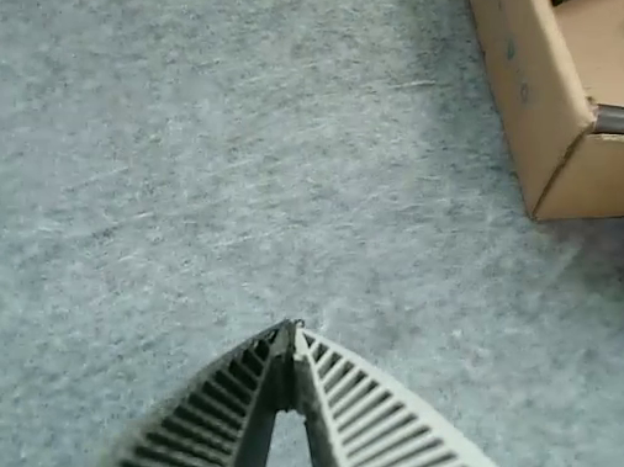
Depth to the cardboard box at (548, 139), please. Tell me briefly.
Depth: 7 inches.
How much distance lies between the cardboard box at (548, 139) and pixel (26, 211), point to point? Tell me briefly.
Around 8 inches, point to point.
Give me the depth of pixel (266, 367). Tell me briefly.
Depth: 4 inches.
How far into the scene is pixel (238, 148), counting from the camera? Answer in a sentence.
Pixel (238, 148) sits about 9 inches away.
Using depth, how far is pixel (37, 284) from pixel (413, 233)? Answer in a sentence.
I get 5 inches.
